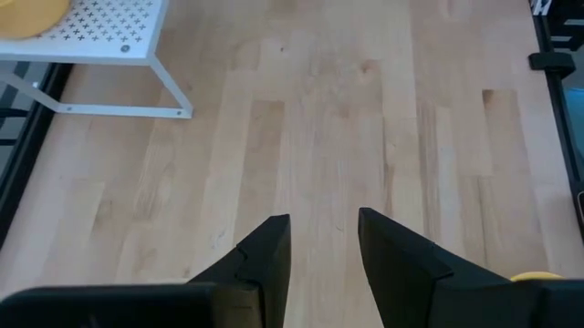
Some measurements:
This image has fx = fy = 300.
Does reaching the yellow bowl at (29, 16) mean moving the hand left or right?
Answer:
Left.
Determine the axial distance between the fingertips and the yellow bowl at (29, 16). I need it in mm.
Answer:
225 mm.
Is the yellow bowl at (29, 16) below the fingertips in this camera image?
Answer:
No.
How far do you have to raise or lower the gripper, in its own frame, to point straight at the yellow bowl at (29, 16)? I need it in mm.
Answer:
96 mm up.
